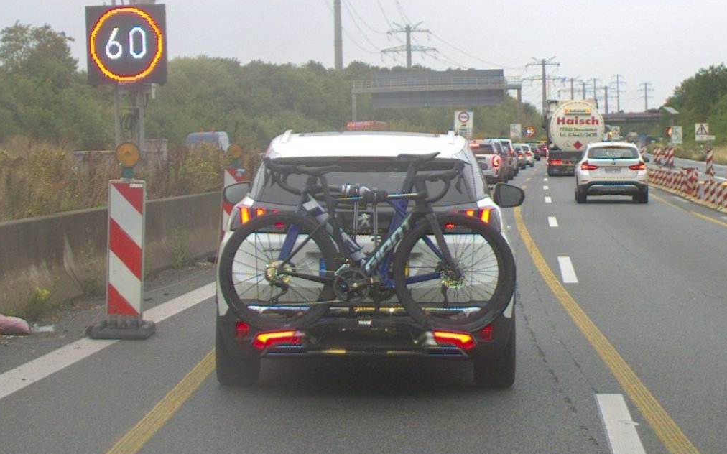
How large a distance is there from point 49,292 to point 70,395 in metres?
6.36

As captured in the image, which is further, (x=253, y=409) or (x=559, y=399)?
(x=559, y=399)

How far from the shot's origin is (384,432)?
12937mm

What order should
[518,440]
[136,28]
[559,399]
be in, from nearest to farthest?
[518,440] < [559,399] < [136,28]

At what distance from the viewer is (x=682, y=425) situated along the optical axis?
13.2 metres

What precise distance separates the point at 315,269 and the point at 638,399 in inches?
81.4

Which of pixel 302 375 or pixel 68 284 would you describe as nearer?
pixel 302 375

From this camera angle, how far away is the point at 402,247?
13813 millimetres

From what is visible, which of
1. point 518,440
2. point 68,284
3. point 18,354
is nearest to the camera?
point 518,440

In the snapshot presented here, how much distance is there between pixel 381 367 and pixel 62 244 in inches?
325

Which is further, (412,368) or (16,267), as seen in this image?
(16,267)

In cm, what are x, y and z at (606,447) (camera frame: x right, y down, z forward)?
(120, 108, 1217)

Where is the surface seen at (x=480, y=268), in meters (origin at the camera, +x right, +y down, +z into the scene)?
(0.65, 0.23, 13.60)

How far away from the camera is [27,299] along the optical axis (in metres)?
19.4

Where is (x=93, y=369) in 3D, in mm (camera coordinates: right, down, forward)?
(-1764, 926, 16124)

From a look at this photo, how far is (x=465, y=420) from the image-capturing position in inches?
527

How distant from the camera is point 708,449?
12.2 meters

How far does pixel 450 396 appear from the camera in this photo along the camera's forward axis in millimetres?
13490

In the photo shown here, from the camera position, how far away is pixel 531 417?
13.7 m

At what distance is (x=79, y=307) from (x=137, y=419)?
8.13 meters

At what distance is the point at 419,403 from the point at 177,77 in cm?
2161

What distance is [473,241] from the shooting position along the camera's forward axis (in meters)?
14.2

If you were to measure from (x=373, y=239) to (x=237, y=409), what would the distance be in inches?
47.7
